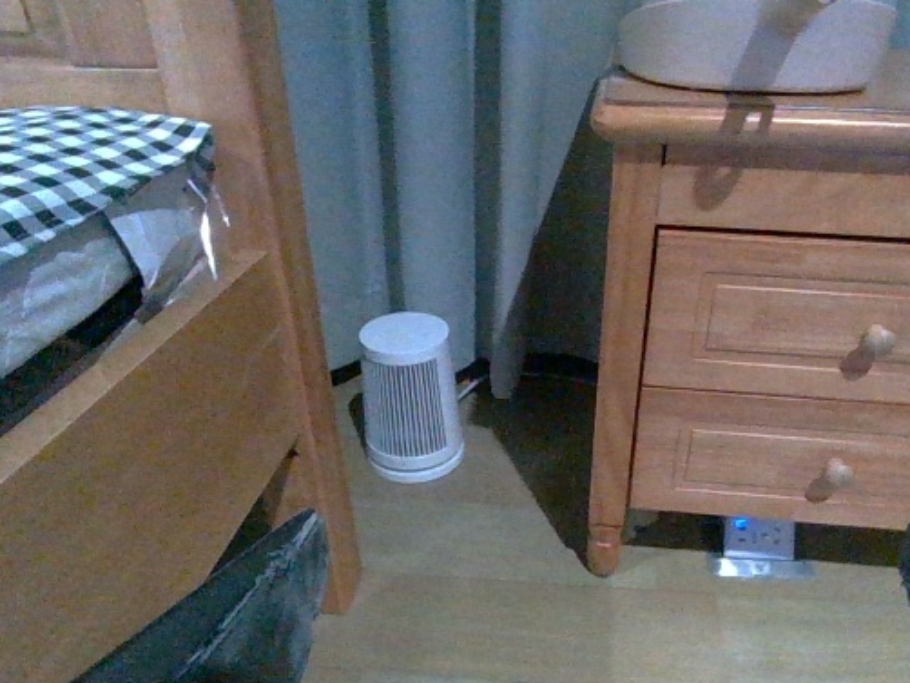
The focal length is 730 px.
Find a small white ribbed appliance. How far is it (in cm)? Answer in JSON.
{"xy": [408, 401], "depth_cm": 88.0}
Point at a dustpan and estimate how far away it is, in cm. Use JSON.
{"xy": [758, 46], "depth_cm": 52.6}
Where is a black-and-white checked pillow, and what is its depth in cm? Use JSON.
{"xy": [69, 147], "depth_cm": 39.4}
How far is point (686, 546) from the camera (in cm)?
83.8
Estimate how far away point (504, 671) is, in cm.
70.0
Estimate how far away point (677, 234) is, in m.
0.576
